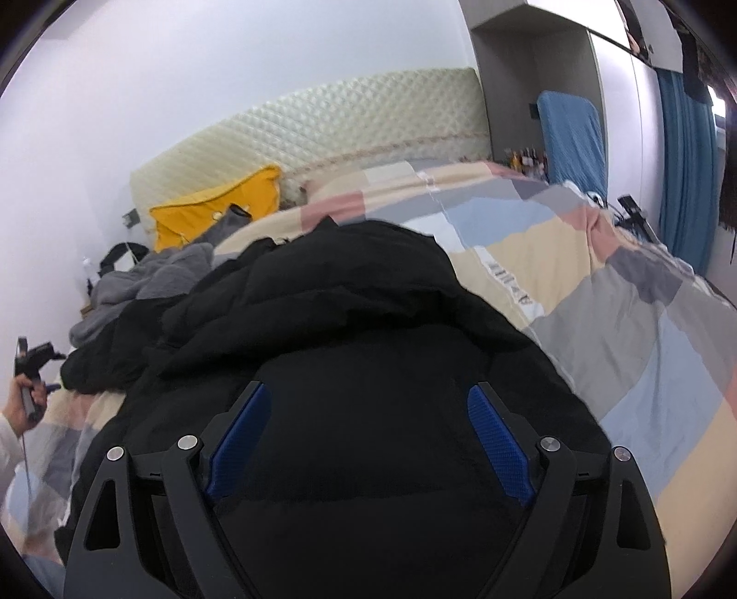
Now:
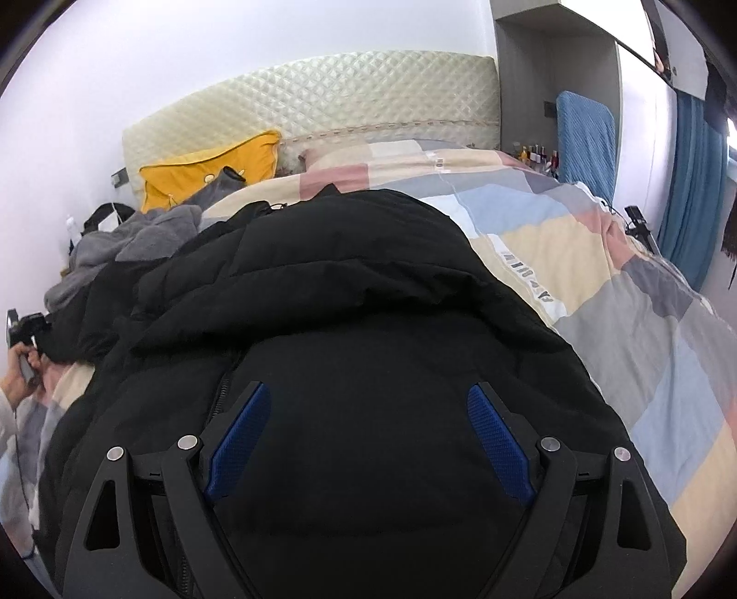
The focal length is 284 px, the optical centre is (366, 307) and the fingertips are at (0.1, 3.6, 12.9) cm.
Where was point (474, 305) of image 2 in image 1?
[450, 315]
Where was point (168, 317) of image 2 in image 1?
[191, 344]
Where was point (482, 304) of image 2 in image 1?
[456, 314]
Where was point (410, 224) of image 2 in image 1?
[389, 251]
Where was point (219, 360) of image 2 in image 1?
[235, 378]
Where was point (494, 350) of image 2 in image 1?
[465, 353]
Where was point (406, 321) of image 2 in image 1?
[386, 334]
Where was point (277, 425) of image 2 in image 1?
[278, 429]
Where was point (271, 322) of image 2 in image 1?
[276, 343]
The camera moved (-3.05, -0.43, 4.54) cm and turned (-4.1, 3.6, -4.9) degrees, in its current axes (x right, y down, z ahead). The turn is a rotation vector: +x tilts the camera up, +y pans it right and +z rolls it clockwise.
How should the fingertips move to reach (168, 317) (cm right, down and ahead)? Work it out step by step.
In image 1: (191, 344)
Lens distortion: too large to triangulate
Depth ~ 23.1 cm
Right of the camera ~ -19.6 cm
Down from the camera ~ 1.0 cm
From the fingertips = (right, down, depth) - fingertips = (-19.6, 1.0, 23.1) - (0.1, 3.6, 12.9) = (-19.7, -2.6, 10.2) cm
Between the fingers? no
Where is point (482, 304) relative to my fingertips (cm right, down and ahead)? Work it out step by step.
In image 1: (456, 314)
Lens distortion: too large to triangulate
Depth ~ 24.1 cm
Right of the camera ~ 10.6 cm
Down from the camera ~ -0.3 cm
From the fingertips = (right, down, depth) - fingertips = (10.6, -0.3, 24.1) - (0.1, 3.6, 12.9) = (10.5, -3.9, 11.2) cm
Between the fingers? no
